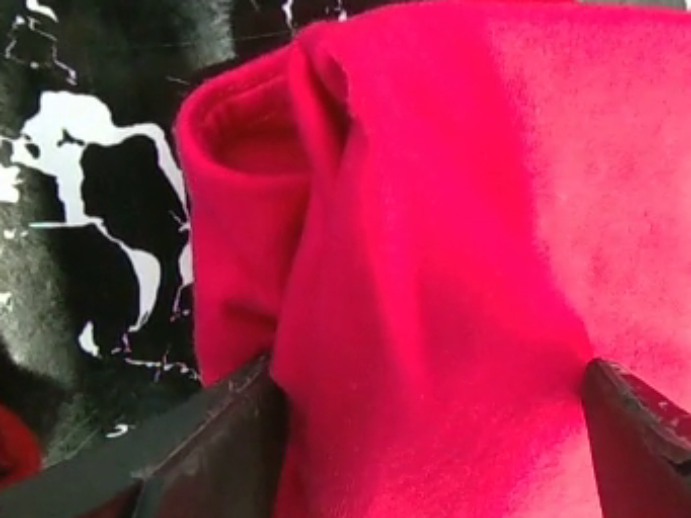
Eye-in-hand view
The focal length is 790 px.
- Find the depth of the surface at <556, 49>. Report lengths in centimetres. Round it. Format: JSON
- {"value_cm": 13}
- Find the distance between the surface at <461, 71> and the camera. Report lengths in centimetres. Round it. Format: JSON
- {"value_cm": 13}
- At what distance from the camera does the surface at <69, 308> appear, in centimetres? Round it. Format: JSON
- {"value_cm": 14}
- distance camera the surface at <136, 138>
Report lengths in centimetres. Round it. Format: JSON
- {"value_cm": 14}
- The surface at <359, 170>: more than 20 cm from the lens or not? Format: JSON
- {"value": false}
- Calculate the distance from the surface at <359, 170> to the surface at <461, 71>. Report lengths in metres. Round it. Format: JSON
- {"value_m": 0.02}
